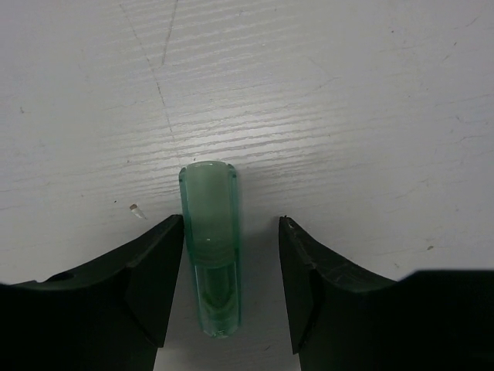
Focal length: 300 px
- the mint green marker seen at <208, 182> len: 85 mm.
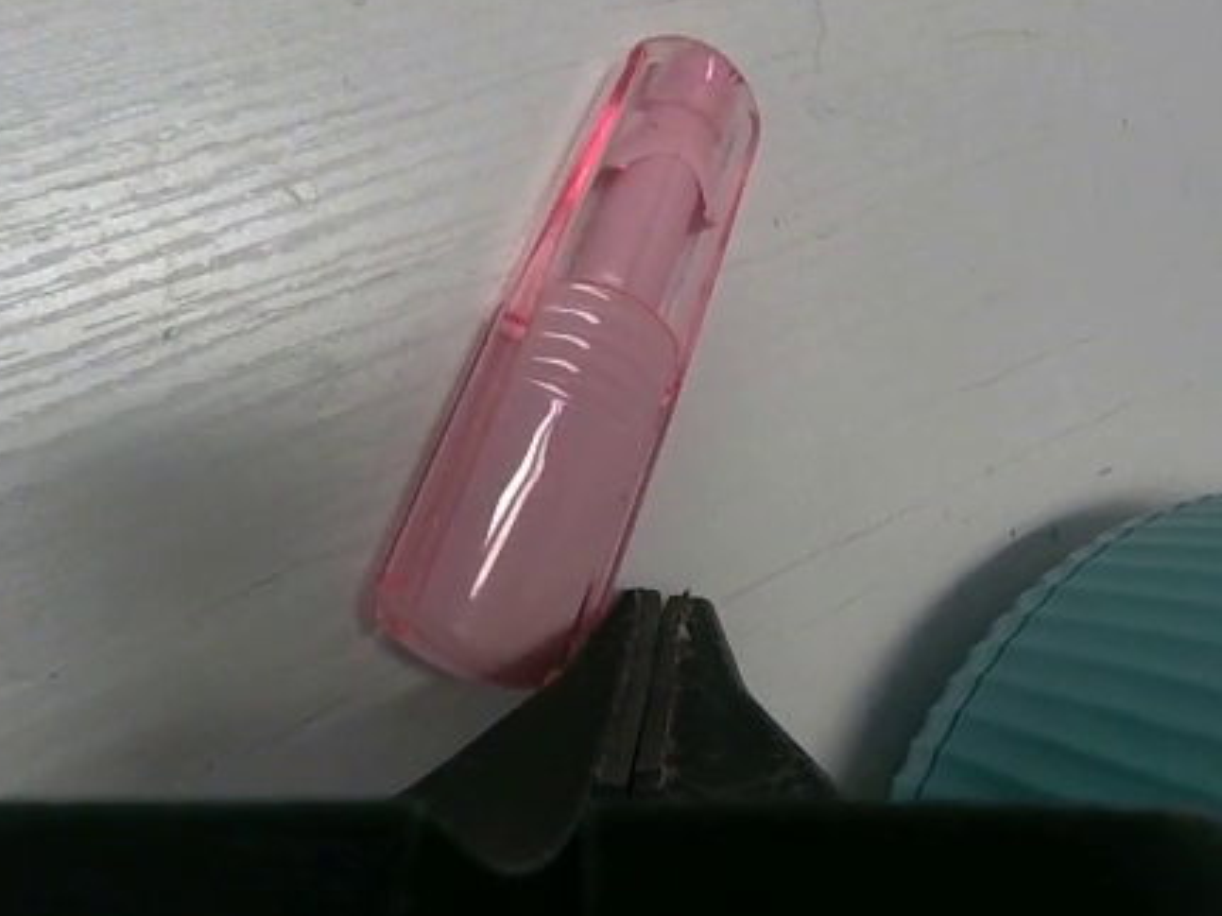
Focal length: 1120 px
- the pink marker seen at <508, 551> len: 88 mm.
